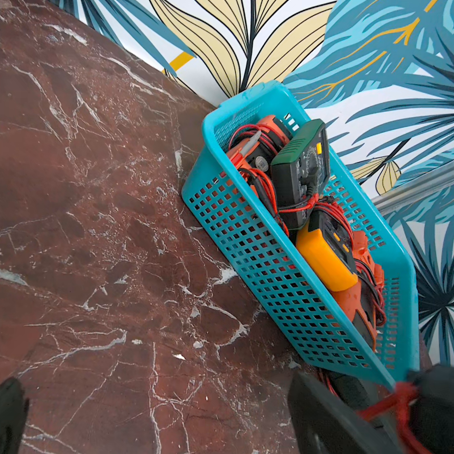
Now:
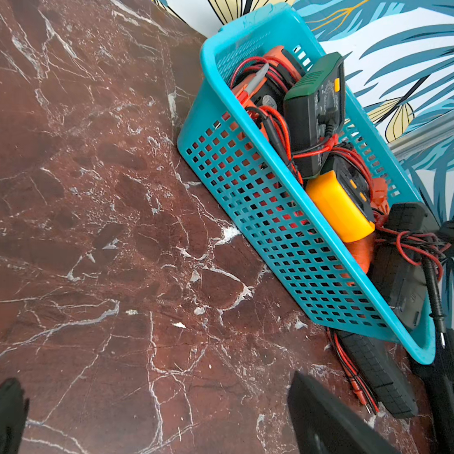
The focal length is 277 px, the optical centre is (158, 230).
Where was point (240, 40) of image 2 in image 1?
[237, 112]
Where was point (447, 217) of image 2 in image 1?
[438, 268]
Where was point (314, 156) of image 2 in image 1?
[298, 211]
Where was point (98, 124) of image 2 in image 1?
[115, 176]
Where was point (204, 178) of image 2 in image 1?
[205, 224]
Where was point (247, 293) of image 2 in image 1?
[242, 330]
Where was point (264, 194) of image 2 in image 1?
[256, 240]
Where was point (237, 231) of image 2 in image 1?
[234, 272]
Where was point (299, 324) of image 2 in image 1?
[292, 363]
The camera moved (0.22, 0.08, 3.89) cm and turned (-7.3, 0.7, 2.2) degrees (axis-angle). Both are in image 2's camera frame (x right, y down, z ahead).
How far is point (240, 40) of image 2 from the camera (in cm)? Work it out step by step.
In image 1: (237, 112)
Lens distortion: small, but non-square pixels can throw off triangulation
Depth ≈ 27.8 cm
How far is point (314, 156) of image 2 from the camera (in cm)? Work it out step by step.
In image 1: (298, 211)
Lens distortion: small
Without the rotation = (298, 211) rotated by (7.3, -0.7, -2.2) degrees = (295, 170)
Shift in x = 295 - 314 = -19 px
Pixels from centre = 295 - 158 = 137 px
Depth = (focal length × move right - pixels from centre × move ahead) / shift = (277 × 0.22 - 137 × 3.89) / (-19) = (60.94 - 532.93) / (-19) = -471.99 / (-19) = 24.8 cm
